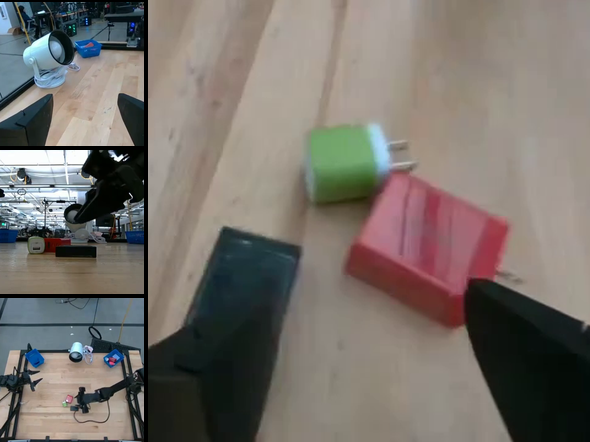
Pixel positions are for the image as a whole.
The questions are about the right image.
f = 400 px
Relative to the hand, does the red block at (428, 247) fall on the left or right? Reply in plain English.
With respect to the fingers, the red block at (428, 247) is located on the right.
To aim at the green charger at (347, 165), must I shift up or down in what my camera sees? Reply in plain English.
In my own camera frame, to point at the green charger at (347, 165) I have to go up.
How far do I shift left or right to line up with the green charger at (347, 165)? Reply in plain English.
Centering the tool tip on the green charger at (347, 165) calls for a sideways translation of 0.4 cm left.
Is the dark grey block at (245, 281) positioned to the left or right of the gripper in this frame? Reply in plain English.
The side of the gripper that the dark grey block at (245, 281) is on is the left.
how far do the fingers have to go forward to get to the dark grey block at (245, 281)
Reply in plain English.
Along the gripper's pointing direction, the dark grey block at (245, 281) lies ahead of the fingertips by 3.7 cm.
